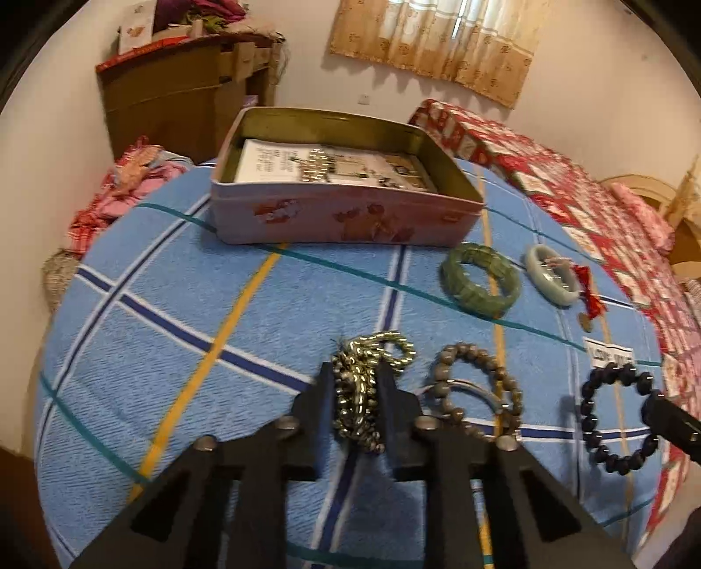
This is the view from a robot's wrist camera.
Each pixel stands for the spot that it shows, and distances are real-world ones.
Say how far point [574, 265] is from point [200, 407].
13.3 inches

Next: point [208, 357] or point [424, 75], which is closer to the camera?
Point [208, 357]

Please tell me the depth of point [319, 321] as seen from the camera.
5.7 inches

